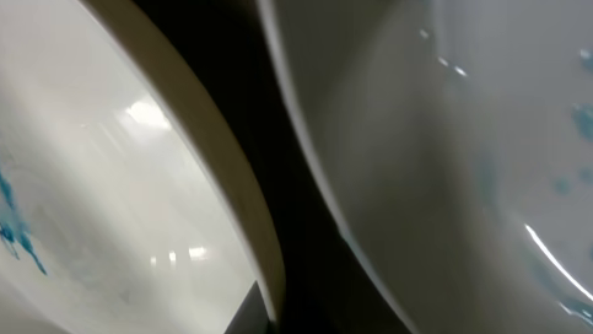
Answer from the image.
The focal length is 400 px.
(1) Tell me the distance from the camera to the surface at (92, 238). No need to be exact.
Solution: 121 mm
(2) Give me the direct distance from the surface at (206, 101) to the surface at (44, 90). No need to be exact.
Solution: 54 mm
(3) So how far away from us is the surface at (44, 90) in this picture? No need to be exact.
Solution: 96 mm
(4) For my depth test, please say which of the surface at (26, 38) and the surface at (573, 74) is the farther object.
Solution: the surface at (26, 38)
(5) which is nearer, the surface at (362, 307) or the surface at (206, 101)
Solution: the surface at (206, 101)
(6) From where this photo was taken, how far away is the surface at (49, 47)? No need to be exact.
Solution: 87 mm
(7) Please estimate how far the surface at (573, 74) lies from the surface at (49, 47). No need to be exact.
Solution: 98 mm
